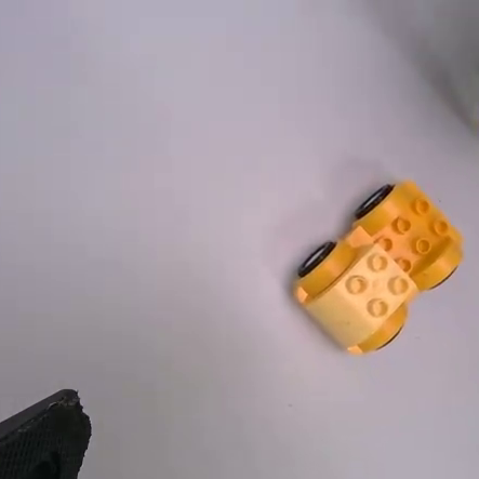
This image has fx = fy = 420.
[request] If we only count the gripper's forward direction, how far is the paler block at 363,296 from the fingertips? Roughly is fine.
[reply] 11 centimeters
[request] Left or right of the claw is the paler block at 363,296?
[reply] right
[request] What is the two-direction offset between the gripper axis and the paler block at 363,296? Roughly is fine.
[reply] right: 4 centimeters, down: 4 centimeters
